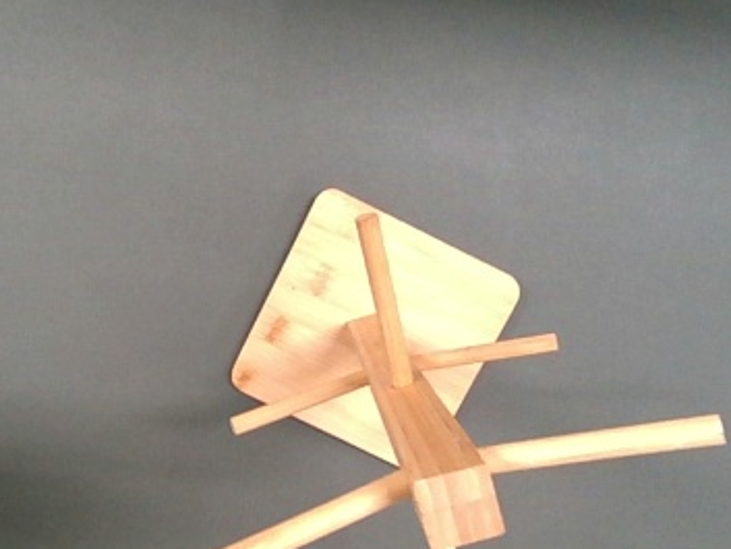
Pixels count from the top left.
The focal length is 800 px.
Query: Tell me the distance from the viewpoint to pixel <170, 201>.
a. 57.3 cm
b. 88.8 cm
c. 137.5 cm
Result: a
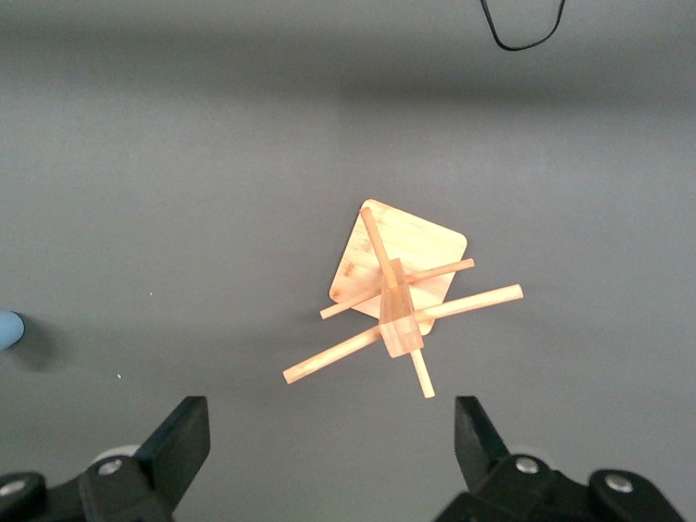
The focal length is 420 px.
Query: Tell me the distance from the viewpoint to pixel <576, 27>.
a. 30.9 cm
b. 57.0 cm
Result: b
